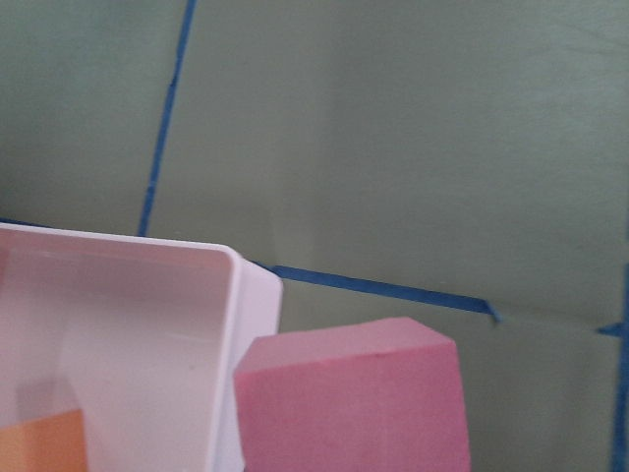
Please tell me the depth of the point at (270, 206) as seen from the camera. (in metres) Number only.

0.39

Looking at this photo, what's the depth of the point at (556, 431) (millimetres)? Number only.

301

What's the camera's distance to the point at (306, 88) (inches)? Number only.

16

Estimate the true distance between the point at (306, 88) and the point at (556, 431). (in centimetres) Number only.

32

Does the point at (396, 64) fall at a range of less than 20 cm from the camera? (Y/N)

N.

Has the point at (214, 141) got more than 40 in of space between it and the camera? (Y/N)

N.

